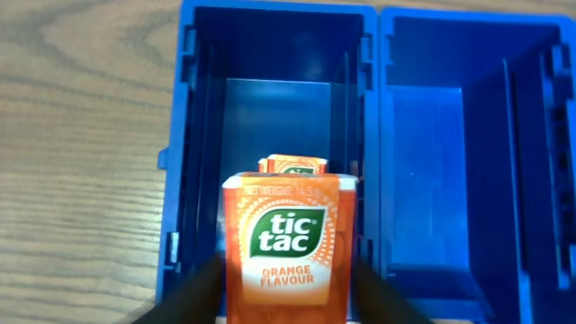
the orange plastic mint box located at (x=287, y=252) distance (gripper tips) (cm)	0.9
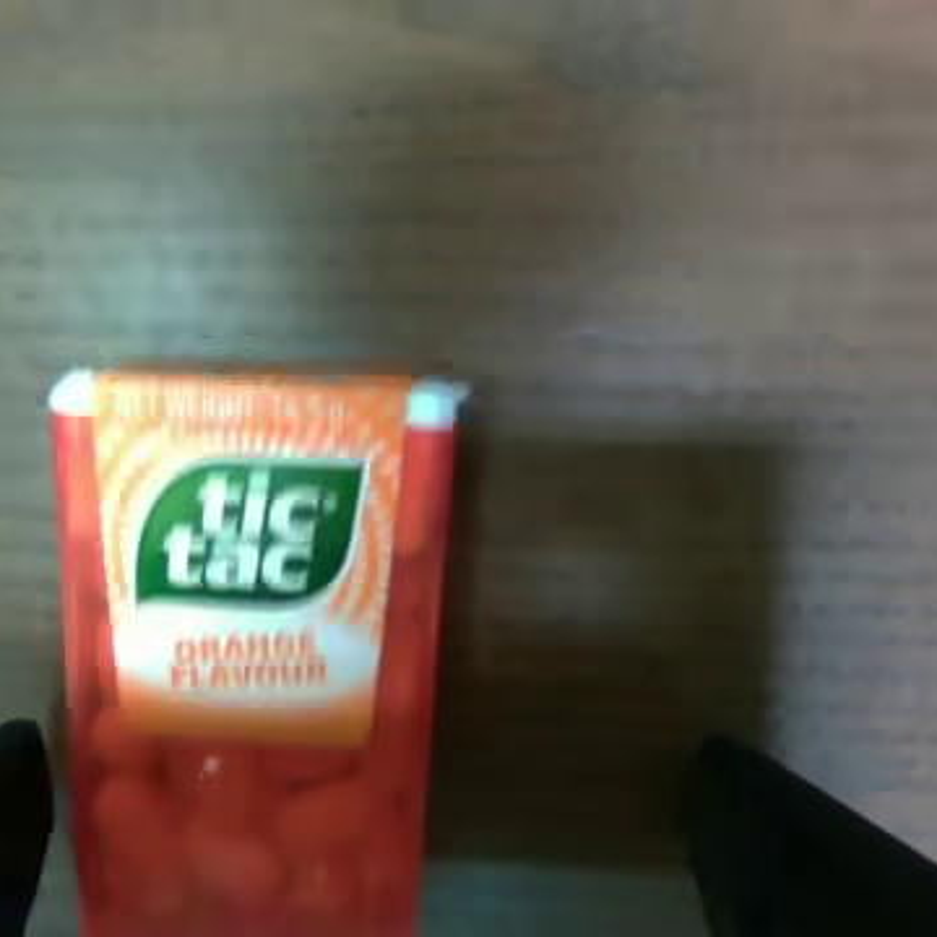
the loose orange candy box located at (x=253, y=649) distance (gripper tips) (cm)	2.7
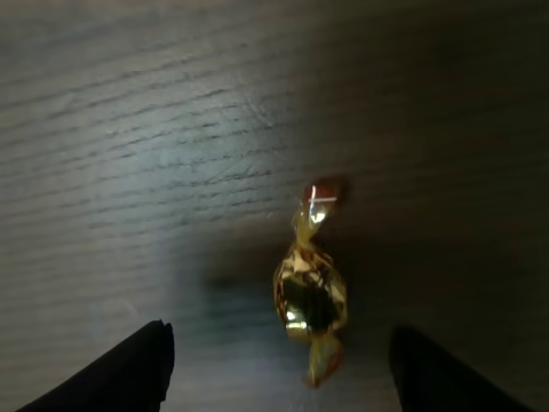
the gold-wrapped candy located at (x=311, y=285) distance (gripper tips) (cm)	1.2
